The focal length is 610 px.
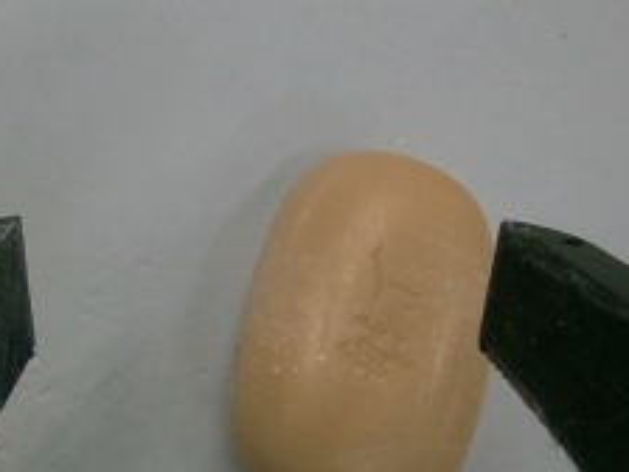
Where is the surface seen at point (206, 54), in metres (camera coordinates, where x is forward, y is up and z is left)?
(0.186, 0.055, 0.033)

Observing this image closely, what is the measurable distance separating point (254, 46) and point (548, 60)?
9.4 cm

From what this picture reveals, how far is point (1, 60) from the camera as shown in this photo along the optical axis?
0.171m

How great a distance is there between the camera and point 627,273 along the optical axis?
91mm

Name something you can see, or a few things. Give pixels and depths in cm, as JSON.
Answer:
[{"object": "soap", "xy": [363, 341], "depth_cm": 13.6}]

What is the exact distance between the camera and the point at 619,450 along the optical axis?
0.267 feet

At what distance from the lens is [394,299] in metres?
0.141

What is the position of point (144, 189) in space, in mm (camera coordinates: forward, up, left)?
(167, 13, 48)

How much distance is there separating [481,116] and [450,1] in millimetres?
42

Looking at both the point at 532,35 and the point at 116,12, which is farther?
the point at 532,35

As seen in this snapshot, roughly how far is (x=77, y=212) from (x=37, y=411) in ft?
0.178

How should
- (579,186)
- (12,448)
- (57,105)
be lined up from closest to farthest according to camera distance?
(12,448) < (57,105) < (579,186)

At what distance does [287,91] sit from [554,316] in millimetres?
117

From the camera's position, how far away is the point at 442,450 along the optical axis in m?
0.135

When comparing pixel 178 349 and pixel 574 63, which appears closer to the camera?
pixel 178 349

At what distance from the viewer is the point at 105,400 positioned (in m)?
0.146

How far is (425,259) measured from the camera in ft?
0.479

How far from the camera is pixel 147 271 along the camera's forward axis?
0.523 feet
